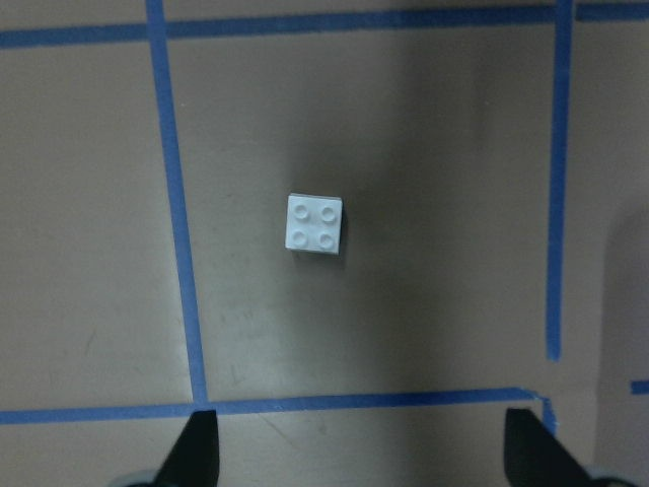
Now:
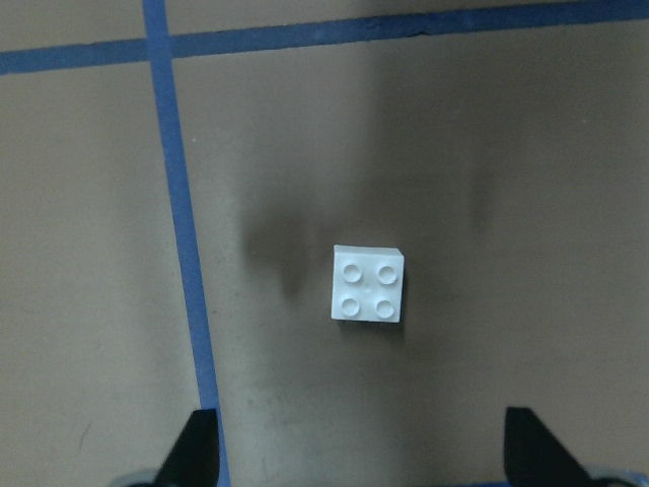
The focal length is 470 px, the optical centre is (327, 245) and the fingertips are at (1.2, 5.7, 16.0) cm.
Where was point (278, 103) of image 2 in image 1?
[249, 79]
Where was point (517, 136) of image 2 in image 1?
[433, 113]
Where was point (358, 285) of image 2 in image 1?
[306, 221]
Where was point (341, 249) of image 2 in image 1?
[295, 195]
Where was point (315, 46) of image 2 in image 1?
[279, 35]
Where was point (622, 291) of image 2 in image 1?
[516, 241]
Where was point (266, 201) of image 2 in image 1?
[238, 155]
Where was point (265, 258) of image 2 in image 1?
[236, 200]
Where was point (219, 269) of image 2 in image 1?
[200, 208]
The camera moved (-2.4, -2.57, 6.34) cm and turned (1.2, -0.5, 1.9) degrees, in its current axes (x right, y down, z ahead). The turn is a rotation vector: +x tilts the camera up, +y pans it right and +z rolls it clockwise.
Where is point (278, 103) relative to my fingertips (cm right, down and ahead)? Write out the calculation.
In image 1: (249, 79)
Lens distortion: small
Corrected for the turn = (249, 79) rotated by (-1.2, 0.5, -1.9) degrees = (248, 93)
Shift in x = 248 − 278 = -30 px
Pixels from centre = 248 − 327 = -79 px
Depth = (focal length × move right − pixels from centre × move ahead) ÷ shift = (470 × (-2.4) − (-79) × 6.34) ÷ (-30) = (-1128 − (-500.86)) ÷ (-30) = -627.14 ÷ (-30) = 20.9 cm
Right of the camera = (x − centre x) × depth ÷ focal length = (278 − 327) × 20.9 ÷ 470 = -2.2 cm
Down from the camera = (y − centre y) × depth ÷ focal length = (103 − 245) × 20.9 ÷ 470 = -6.3 cm
Offset = (right, down, depth) − fingertips = (-2.2, -6.3, 20.9) − (1.2, 5.7, 16.0) = (-3.4, -12.0, 4.9) cm
Would closing now pinch that exact spot? no
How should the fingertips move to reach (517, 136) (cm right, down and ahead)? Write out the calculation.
In image 1: (433, 113)
Lens distortion: small
Corrected for the turn = (433, 113) rotated by (-1.2, 0.5, -1.9) degrees = (432, 120)
Shift in x = 432 − 517 = -85 px
Pixels from centre = 432 − 327 = 105 px
Depth = (focal length × move right − pixels from centre × move ahead) ÷ shift = (470 × (-2.4) − 105 × 6.34) ÷ (-85) = (-1128 − 665.7) ÷ (-85) = -1793.7 ÷ (-85) = 21.1 cm
Right of the camera = (x − centre x) × depth ÷ focal length = (517 − 327) × 21.1 ÷ 470 = 8.5 cm
Down from the camera = (y − centre y) × depth ÷ focal length = (136 − 245) × 21.1 ÷ 470 = -4.9 cm
Offset = (right, down, depth) − fingertips = (8.5, -4.9, 21.1) − (1.2, 5.7, 16.0) = (7.3, -10.6, 5.1) cm
Would closing now pinch that exact spot? no
